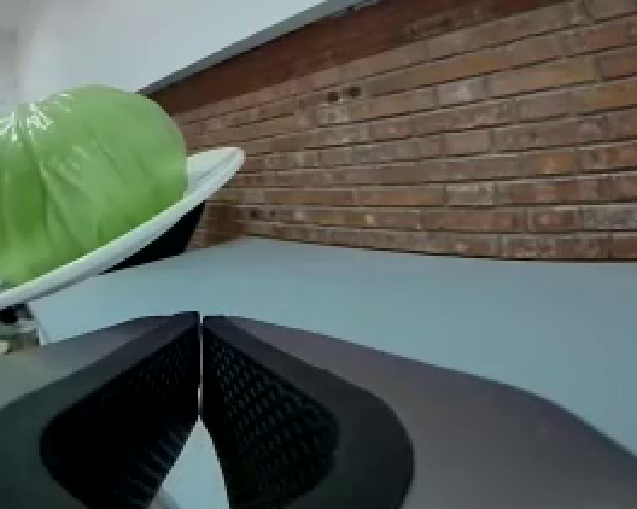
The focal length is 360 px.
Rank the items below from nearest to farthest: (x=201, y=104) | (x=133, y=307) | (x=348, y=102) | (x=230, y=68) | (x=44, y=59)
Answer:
(x=133, y=307)
(x=348, y=102)
(x=230, y=68)
(x=201, y=104)
(x=44, y=59)

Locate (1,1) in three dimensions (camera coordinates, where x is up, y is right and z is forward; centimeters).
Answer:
(244.0, -316.2, 212.1)

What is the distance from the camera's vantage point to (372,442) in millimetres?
69

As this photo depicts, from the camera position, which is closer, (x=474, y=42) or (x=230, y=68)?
(x=474, y=42)

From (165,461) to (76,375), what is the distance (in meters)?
0.045

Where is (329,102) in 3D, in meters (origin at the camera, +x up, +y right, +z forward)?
(0.425, 0.047, 0.999)

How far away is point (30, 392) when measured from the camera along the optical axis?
2.42 inches

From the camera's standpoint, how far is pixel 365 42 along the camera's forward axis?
878 mm

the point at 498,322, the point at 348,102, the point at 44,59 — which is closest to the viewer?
the point at 498,322

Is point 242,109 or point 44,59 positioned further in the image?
point 44,59

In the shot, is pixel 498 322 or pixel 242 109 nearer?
pixel 498 322

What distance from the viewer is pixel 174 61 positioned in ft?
3.795

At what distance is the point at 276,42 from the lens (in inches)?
40.73

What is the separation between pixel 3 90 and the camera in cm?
290.3

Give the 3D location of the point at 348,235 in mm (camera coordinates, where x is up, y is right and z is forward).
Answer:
(53, 86, 1088)

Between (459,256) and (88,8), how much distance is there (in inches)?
90.26

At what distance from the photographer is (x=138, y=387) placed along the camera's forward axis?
0.084 meters

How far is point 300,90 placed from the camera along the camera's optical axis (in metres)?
1.042

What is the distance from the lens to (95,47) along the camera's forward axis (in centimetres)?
154.9

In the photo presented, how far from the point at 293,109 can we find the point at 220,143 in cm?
38.5

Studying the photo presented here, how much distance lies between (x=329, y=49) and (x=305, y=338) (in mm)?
1026

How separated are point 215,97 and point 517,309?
1.176m
